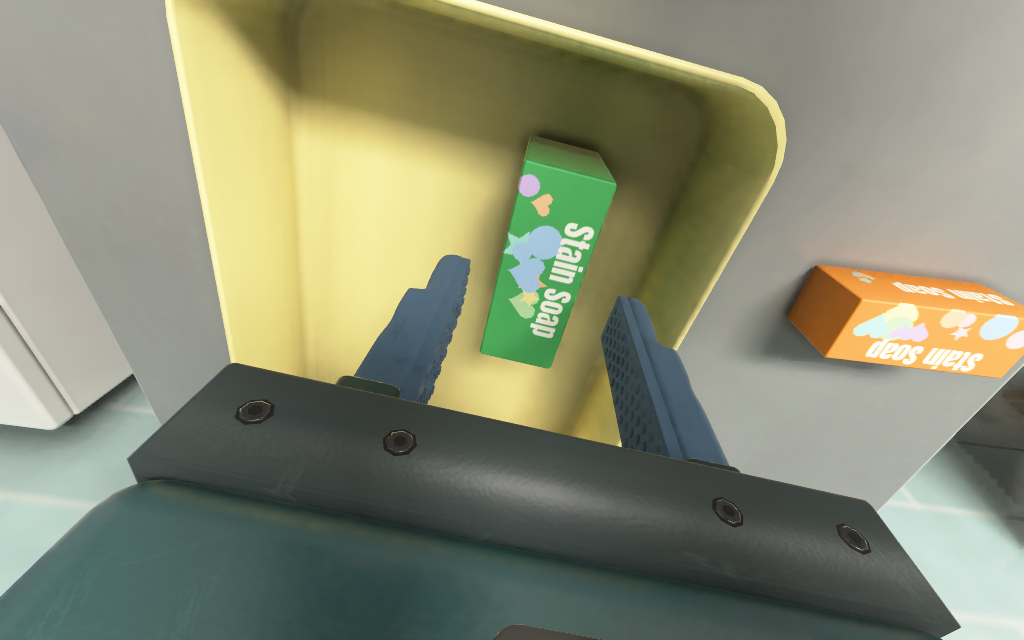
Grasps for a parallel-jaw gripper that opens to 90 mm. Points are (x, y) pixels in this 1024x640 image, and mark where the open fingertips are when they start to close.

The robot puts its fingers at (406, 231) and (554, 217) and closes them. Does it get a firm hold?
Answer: No

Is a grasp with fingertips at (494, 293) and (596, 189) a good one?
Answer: No

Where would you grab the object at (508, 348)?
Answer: [[480, 236], [597, 265]]

